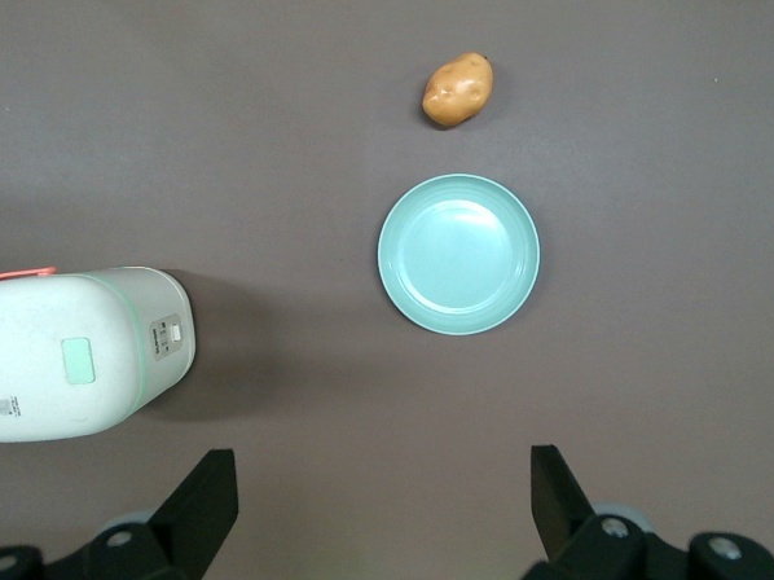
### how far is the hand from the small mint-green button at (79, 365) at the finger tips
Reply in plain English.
Right now, the small mint-green button at (79, 365) is 0.444 m from the gripper tips.

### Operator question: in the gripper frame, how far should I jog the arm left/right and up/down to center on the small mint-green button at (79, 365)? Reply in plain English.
The alignment correction needed for the small mint-green button at (79, 365) in the end effector's frame is 0.314 m left and 0.077 m down.

